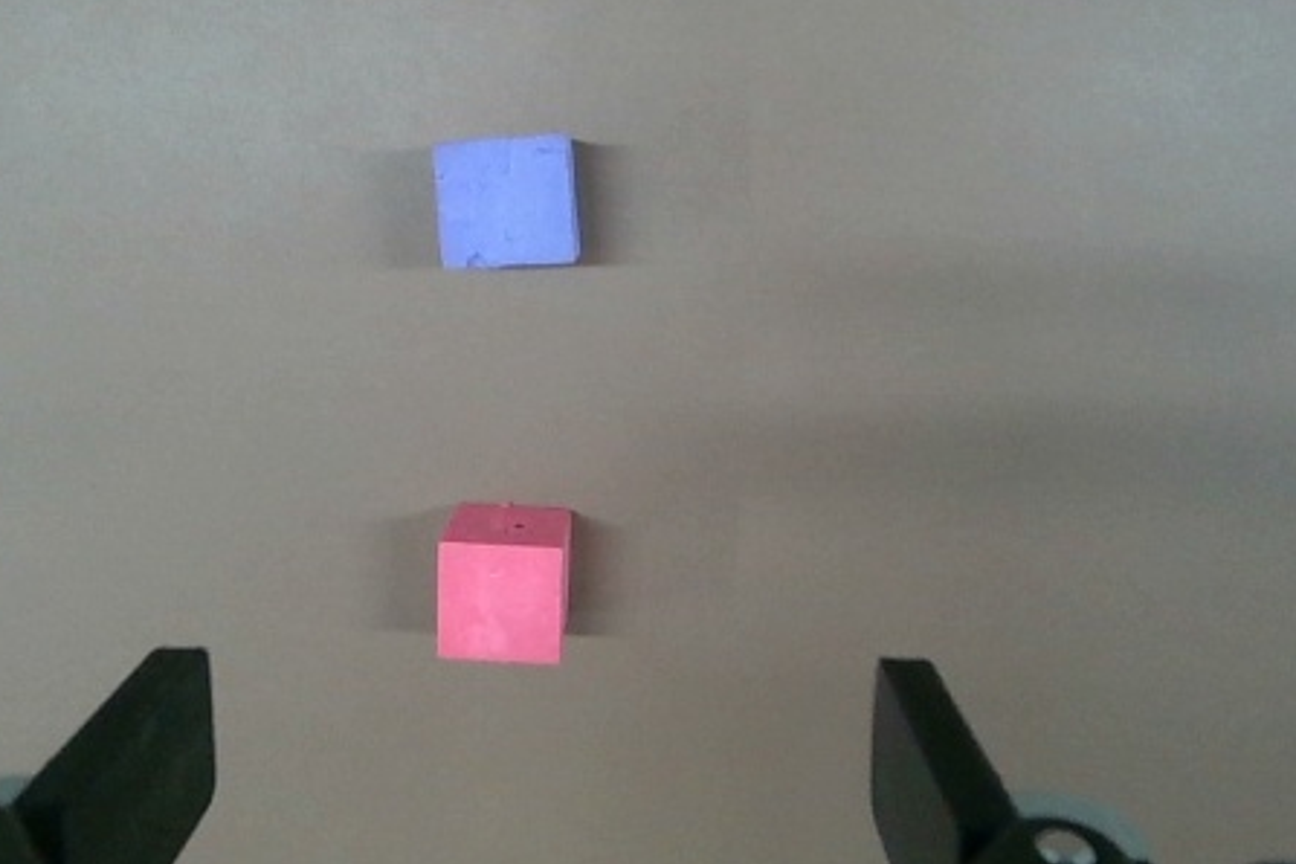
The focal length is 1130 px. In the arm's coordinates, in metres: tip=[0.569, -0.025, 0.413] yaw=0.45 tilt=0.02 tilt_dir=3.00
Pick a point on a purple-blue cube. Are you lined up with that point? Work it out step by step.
Purple-blue cube: at (511, 204)
Spot straight below the gripper: (609, 354)
Offset right in the image ≈ -0.043 m
Offset up in the image ≈ 0.077 m
Image right, in the arm's axes = (cos(yaw), sin(yaw)) = (cos(0.45), sin(0.45)) = (0.900, 0.435)
Image up, in the arm's axes = (-sin(yaw), cos(yaw)) = (-0.435, 0.900)
Move = offset right × image right + offset up × image up = -0.043 × (0.900, 0.435) + 0.077 × (-0.435, 0.900) = (-0.072, 0.051) m
Goal = tip + move = (0.569, -0.025) + (-0.072, 0.051) = (0.497, 0.026) m
Distance to move = √((-0.072)² + 0.051²) = 0.088 m
Lined up (within 0.02 m)? 0.088 ≥ 0.02, so no
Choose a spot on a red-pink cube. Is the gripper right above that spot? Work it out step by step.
Red-pink cube: at (505, 587)
Spot straight below the gripper: (609, 354)
Offset right in the image ≈ -0.050 m
Offset up in the image ≈ -0.106 m
Image right, in the arm's axes = (cos(yaw), sin(yaw)) = (cos(0.45), sin(0.45)) = (0.900, 0.435)
Image up, in the arm's axes = (-sin(yaw), cos(yaw)) = (-0.435, 0.900)
Move = offset right × image right + offset up × image up = -0.050 × (0.900, 0.435) + (-0.106) × (-0.435, 0.900) = (0.001, -0.117) m
Goal = tip + move = (0.569, -0.025) + (0.001, -0.117) = (0.570, -0.142) m
Distance to move = √(0.001² + (-0.117)²) = 0.117 m
Lined up (within 0.02 m)? 0.117 ≥ 0.02, so no
